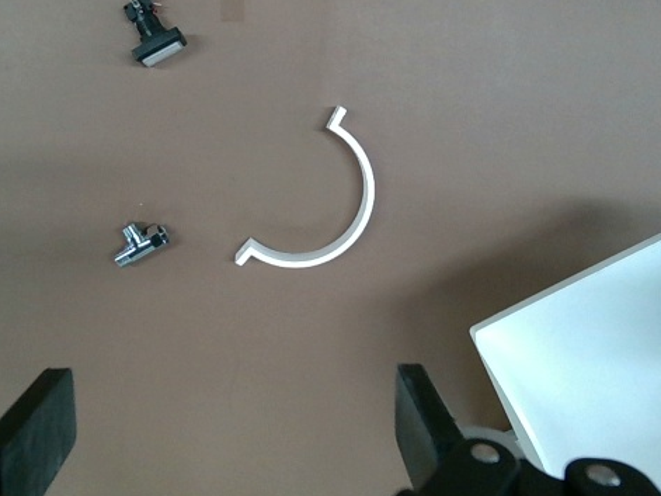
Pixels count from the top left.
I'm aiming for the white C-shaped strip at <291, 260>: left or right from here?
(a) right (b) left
a
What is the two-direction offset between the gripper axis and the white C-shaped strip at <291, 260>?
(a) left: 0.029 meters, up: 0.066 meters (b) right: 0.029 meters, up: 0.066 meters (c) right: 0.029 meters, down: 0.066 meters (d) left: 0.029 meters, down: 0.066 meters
c
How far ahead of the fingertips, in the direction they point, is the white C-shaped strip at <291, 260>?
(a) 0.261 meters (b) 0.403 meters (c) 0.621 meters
b
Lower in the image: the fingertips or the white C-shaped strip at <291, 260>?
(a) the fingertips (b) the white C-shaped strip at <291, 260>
a
